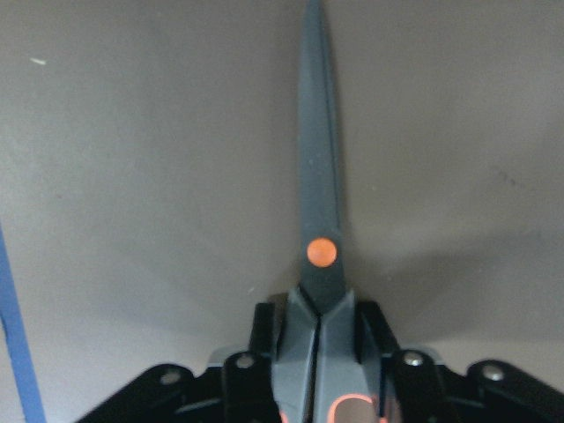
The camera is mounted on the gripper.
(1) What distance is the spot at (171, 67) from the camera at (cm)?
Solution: approximately 14.3 cm
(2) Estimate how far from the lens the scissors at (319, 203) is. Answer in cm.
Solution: approximately 14.4 cm
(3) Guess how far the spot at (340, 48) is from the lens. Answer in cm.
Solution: approximately 13.6 cm
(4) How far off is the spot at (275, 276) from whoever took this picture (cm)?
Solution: approximately 15.6 cm
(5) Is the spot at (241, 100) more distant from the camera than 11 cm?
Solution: yes
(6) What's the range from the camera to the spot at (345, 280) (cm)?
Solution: approximately 14.8 cm
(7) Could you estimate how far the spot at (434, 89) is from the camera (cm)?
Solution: approximately 13.6 cm
